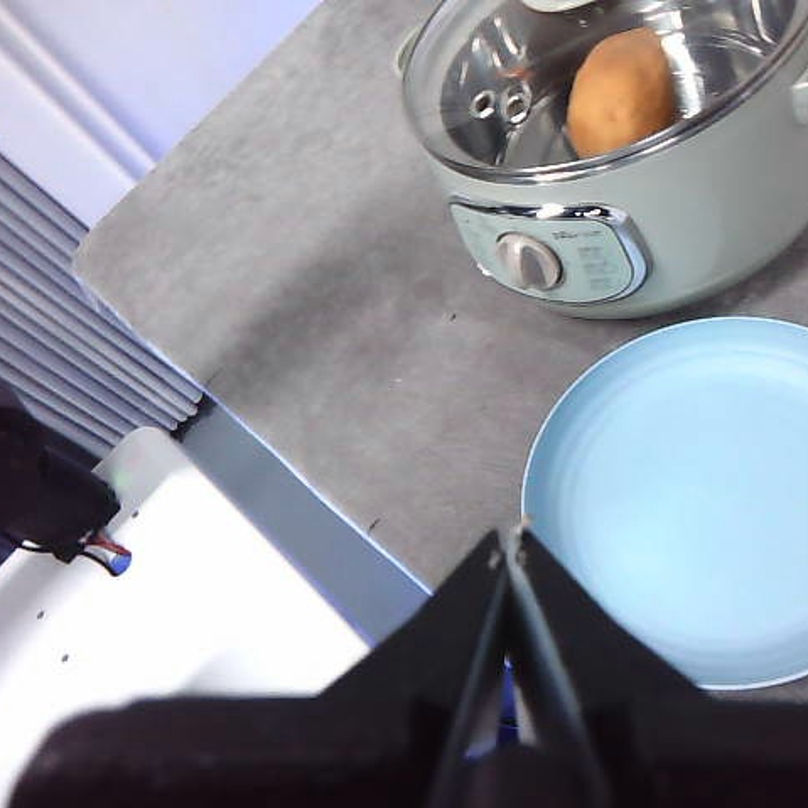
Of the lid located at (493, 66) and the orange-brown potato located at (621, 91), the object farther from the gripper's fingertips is the lid.
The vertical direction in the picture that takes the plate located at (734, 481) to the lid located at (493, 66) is up.
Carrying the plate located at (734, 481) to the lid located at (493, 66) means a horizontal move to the left in the frame.
